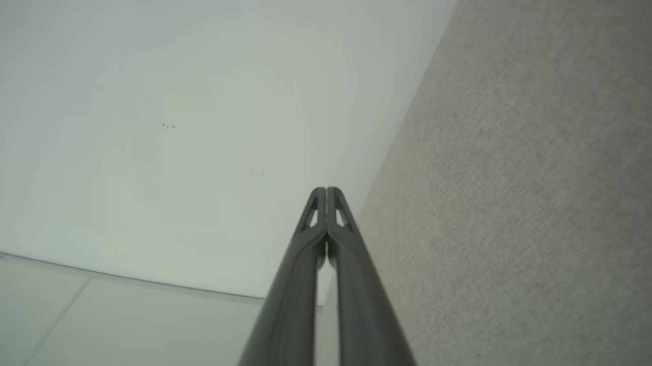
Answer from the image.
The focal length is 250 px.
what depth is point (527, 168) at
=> 15.8 cm
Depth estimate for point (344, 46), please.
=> 52.3 cm
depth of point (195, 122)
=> 63.9 cm
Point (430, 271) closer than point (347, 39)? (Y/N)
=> Y
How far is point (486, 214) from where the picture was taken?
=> 18.3 cm
